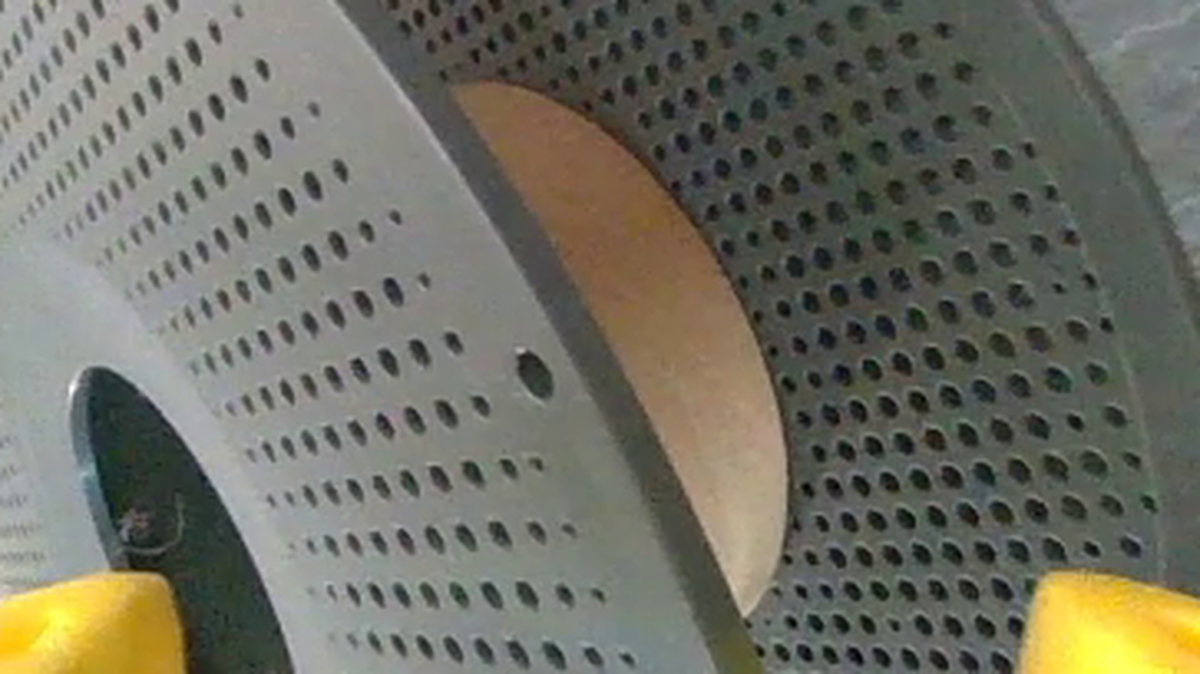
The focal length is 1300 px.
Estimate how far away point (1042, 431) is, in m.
0.136
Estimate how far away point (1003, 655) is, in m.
0.151
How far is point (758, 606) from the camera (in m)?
0.179
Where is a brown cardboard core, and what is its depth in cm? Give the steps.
Pixel: (646, 275)
Edges: (541, 97), (782, 530)
Apparent size = sqrt((782 - 541)**2 + (530 - 97)**2) = 496 px
Real size ~ 6.5 cm
Distance from the camera = focal length * real size / apparent size = 1300 * 6.5 / 496 = 17.0 cm
